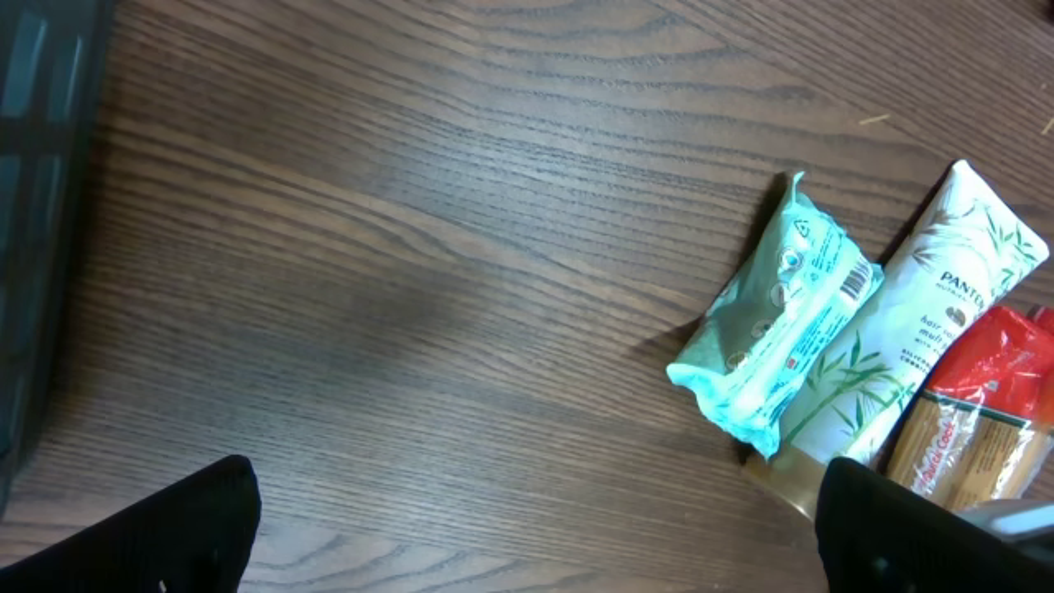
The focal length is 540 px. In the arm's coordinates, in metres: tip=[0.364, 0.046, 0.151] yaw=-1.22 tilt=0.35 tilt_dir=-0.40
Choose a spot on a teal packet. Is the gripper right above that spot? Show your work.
Teal packet: pixel (792, 297)
Where the gripper would land: (443, 300)
Offset right in the picture ≈ 0.166 m
Offset up in the picture ≈ 0.001 m
Picture right, in the arm's axes = (cos(yaw), sin(yaw)) = (cos(-1.22), sin(-1.22)) = (0.344, -0.939)
Picture up, in the arm's axes = (-sin(yaw), cos(yaw)) = (0.939, 0.344)
Move = offset right × picture right + offset up × picture up = 0.166 × (0.344, -0.939) + 0.001 × (0.939, 0.344) = (0.058, -0.156) m
Target = tip + move = (0.364, 0.046) + (0.058, -0.156) = (0.422, -0.110) m
Length of the move = √(0.058² + (-0.156)²) = 0.166 m
Lined up (within 0.02 m)? 0.166 ≥ 0.02, so no
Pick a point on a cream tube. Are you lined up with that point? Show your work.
Cream tube: pixel (967, 254)
Where the gripper would land: (443, 300)
Offset right in the picture ≈ 0.282 m
Offset up in the picture ≈ 0.019 m
Picture right, in the arm's axes = (cos(yaw), sin(yaw)) = (cos(-1.22), sin(-1.22)) = (0.344, -0.939)
Picture up, in the arm's axes = (-sin(yaw), cos(yaw)) = (0.939, 0.344)
Move = offset right × picture right + offset up × picture up = 0.282 × (0.344, -0.939) + 0.019 × (0.939, 0.344) = (0.115, -0.258) m
Target = tip + move = (0.364, 0.046) + (0.115, -0.258) = (0.479, -0.212) m
Length of the move = √(0.115² + (-0.258)²) = 0.282 m
Lined up (within 0.02 m)? 0.282 ≥ 0.02, so no
